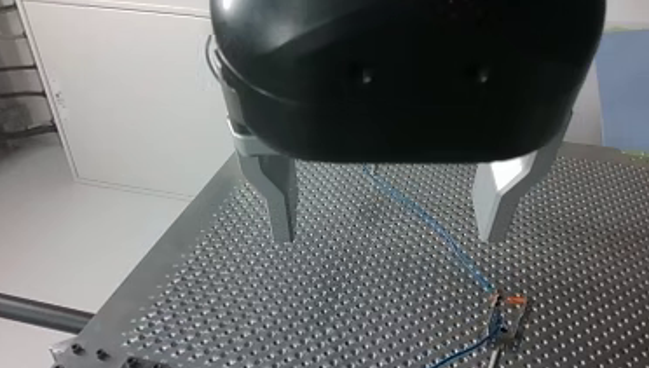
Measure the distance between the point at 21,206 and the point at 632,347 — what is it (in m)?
2.035

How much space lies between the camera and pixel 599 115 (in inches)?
49.97

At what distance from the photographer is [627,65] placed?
3.958 feet

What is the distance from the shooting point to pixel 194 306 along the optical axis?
0.653m

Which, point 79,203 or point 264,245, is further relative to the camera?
point 79,203

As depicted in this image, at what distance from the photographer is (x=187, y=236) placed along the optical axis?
0.767m

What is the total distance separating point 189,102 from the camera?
70.01 inches

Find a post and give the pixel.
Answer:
[506,314]

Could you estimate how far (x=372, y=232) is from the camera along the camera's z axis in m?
0.776

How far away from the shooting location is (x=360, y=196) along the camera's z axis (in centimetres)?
85.5

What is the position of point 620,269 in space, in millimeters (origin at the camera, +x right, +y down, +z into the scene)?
(404, 117, 706)

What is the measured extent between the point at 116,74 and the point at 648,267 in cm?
163.9

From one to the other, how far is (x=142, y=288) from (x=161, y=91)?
1.229 metres

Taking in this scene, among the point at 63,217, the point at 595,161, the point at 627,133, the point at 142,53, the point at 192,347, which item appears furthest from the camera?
the point at 63,217

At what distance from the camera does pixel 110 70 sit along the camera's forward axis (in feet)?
5.894

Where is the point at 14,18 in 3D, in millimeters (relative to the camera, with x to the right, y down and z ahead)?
(-1155, -618, 2060)

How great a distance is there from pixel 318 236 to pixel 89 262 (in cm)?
124.0
